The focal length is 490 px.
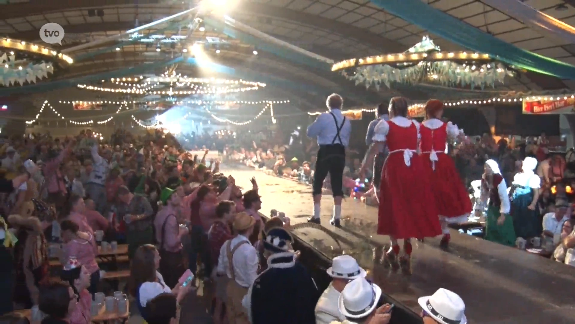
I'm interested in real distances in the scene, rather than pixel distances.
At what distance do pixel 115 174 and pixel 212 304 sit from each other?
275 cm

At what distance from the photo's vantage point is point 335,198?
15.8ft

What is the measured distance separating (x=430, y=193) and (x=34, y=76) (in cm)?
678

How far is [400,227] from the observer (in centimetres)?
339

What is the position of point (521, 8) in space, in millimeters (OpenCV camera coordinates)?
(2179, -1428, 4543)

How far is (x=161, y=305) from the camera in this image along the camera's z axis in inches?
96.9

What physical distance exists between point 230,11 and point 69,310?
10.7 metres

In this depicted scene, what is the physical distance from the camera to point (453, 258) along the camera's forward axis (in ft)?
12.4

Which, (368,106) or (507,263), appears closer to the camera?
(507,263)

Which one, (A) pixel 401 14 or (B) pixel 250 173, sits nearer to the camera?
(A) pixel 401 14

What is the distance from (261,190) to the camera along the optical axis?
29.0 ft

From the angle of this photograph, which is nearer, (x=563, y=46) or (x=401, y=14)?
(x=401, y=14)

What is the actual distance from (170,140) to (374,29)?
8603 millimetres

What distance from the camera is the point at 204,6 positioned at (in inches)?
361

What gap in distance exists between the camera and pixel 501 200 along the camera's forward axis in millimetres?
4887

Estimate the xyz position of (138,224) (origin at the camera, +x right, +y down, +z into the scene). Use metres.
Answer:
(-1.61, 0.68, 5.27)

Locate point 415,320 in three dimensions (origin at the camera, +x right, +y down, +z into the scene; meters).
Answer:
(0.72, 0.89, 2.73)

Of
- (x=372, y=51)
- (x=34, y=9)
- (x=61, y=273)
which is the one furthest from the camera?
(x=372, y=51)

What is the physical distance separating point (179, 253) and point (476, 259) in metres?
2.65

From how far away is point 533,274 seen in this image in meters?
3.35

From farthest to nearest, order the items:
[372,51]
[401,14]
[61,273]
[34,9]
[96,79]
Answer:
[372,51]
[96,79]
[34,9]
[401,14]
[61,273]

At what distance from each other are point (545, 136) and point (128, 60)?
16.9 metres

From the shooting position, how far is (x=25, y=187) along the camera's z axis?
4984 mm
